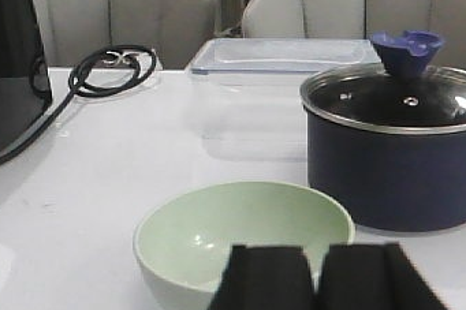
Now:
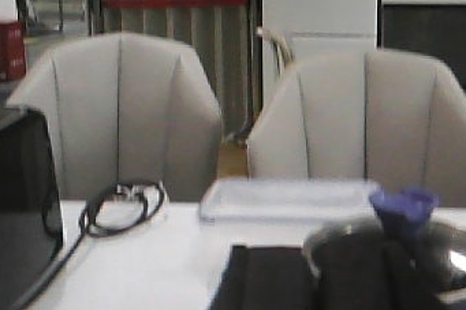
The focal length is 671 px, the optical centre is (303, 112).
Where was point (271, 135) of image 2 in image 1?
[267, 10]
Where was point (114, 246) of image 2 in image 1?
[104, 104]
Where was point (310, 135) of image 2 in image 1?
[308, 11]
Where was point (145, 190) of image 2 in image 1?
[137, 55]
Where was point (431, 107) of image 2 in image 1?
out of view
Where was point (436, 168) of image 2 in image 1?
hidden
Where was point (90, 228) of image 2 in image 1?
[80, 89]
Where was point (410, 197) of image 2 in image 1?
[414, 38]
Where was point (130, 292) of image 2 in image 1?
[122, 144]
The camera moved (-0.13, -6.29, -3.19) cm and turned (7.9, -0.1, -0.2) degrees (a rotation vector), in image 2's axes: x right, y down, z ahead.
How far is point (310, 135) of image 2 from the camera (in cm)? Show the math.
In image 1: (308, 11)
Lens distortion: small
Corrected for the turn = (308, 11) rotated by (-7.9, 0.1, 0.2) degrees = (309, 104)
Shift in y = 104 - 135 = -31 px
Pixels from centre = 104 - 112 = -8 px
Depth = (focal length * move down - pixels from centre * move ahead) / shift = (671 * (-6.29) - (-8) * (-3.19)) / (-31) = (-4220.59 - 25.52) / (-31) = -4246.11 / (-31) = 137.0 cm
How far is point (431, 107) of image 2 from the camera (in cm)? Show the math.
In image 1: out of view, so can't triangulate
Depth ~ 136.7 cm
